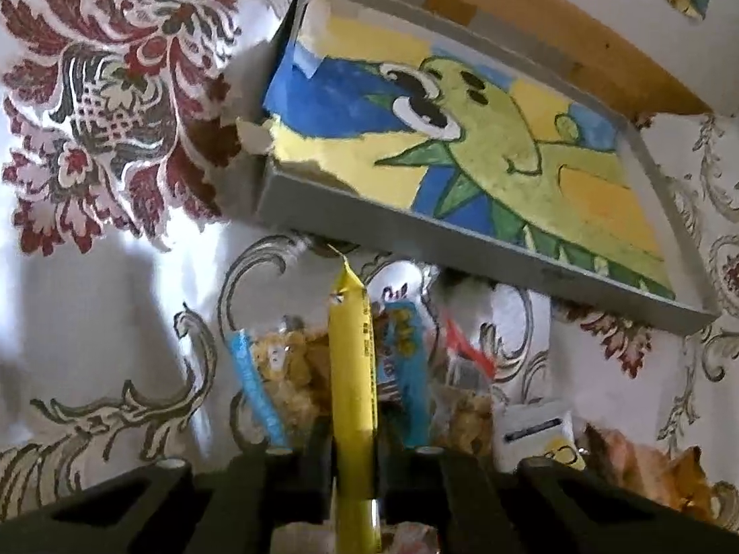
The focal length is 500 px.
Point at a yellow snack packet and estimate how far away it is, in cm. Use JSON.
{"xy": [348, 310], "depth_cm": 13.9}
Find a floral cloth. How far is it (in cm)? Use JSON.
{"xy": [42, 46], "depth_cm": 16.9}
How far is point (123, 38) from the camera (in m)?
0.20
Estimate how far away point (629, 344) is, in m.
0.32
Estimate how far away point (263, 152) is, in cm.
21.2
